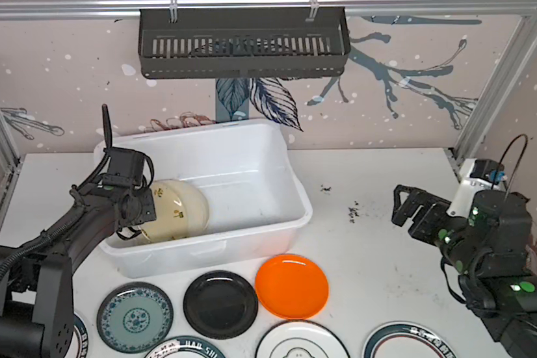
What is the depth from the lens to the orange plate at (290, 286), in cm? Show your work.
Edges: (264, 259), (317, 312)
Physical span ~ 15.5 cm
Span in pixels = sqrt((317 - 264)**2 + (312 - 259)**2) = 75 px
Focal length ~ 470 px
Distance from the camera = focal length * physical span / span in pixels = 470 * 15.5 / 75 = 97.1 cm
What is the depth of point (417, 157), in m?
1.252
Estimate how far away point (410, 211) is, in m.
0.710
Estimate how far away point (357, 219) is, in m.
1.114
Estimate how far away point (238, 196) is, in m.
1.161
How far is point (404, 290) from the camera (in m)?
0.985
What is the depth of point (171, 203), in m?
1.098
